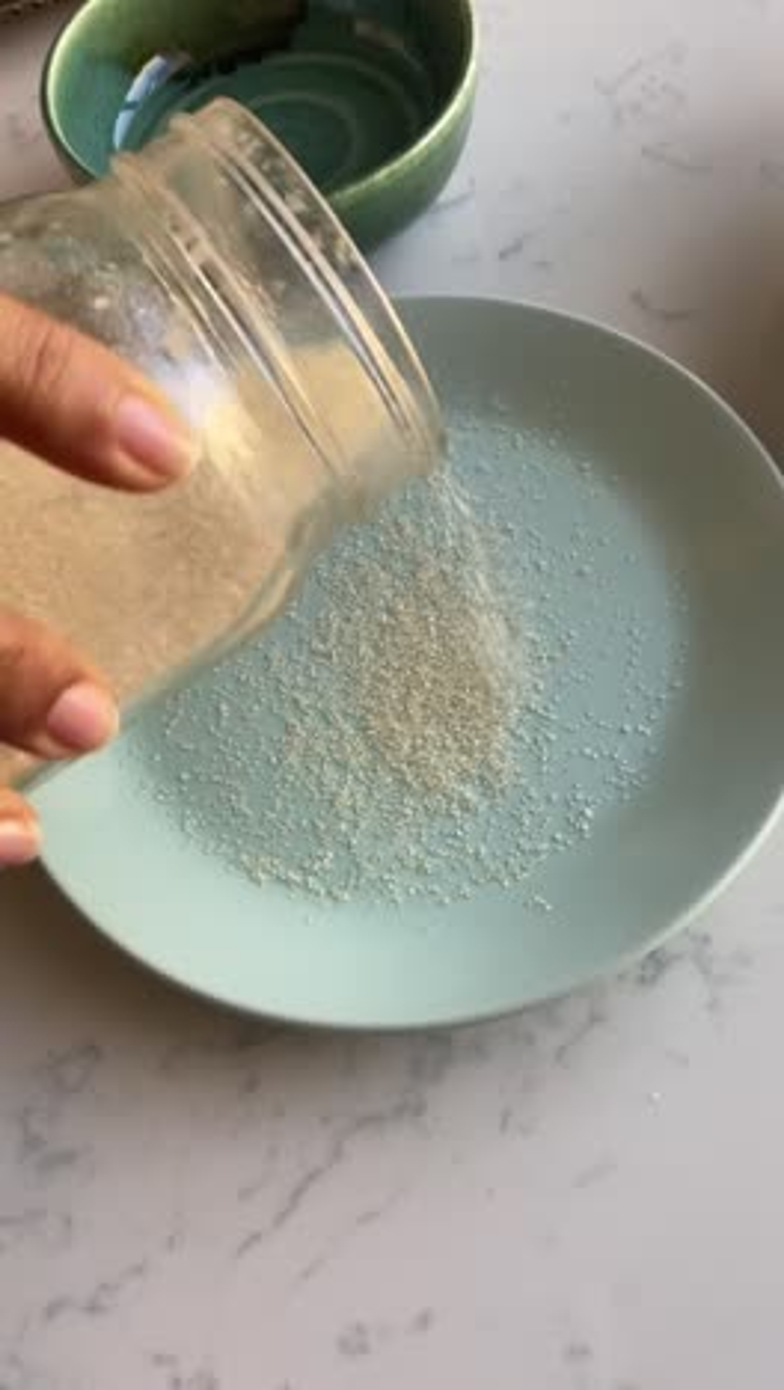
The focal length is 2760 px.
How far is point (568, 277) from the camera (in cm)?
66.2
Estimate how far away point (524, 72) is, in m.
0.701
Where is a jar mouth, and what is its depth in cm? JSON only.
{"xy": [310, 262], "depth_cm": 49.2}
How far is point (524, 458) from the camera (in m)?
0.630
